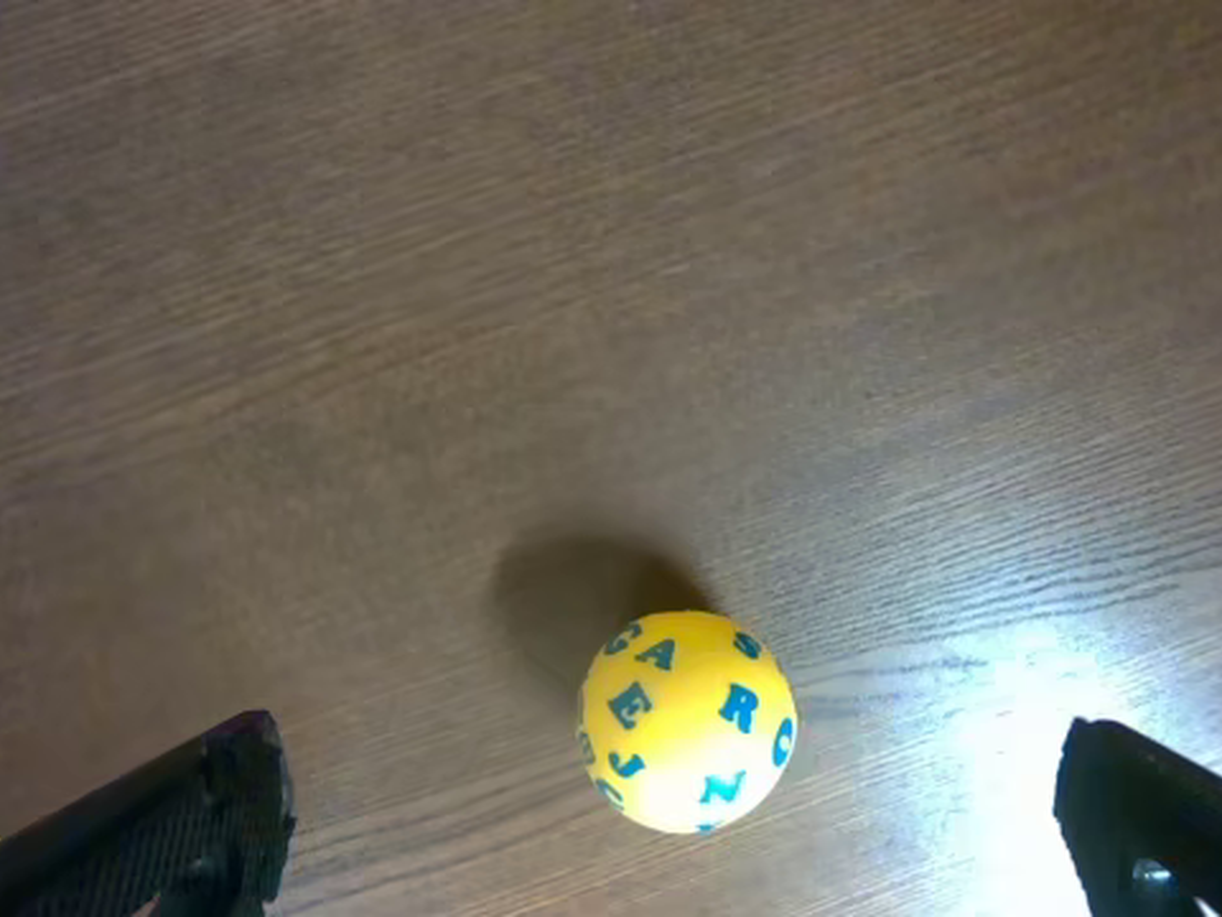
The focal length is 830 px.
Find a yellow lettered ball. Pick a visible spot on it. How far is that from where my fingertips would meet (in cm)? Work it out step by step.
Where the fingertips would meet: pixel (680, 759), depth ≈ 9.5 cm
Yellow lettered ball: pixel (686, 711), depth ≈ 22.8 cm
Forward = object depth - fingertip depth = 22.8 - 9.5 = 13.3 cm
Right of the fingertips ≈ 0.1 cm
Down from the fingertips ≈ 3.6 cm
Total distance = sqrt(forward^2 + right^2 + down^2) = sqrt(13.3^2 + 0.1^2 + 3.6^2) = 13.8 cm
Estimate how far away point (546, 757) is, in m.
0.289
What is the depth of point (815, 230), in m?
0.270
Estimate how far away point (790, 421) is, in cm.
27.9
